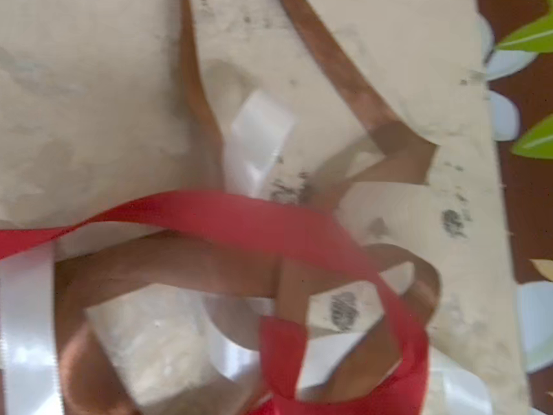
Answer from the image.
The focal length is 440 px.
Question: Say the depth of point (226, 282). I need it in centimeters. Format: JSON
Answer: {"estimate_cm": 19.3}

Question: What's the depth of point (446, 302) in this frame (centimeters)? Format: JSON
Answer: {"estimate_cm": 28.7}

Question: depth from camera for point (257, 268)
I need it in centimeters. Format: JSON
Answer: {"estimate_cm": 20.1}

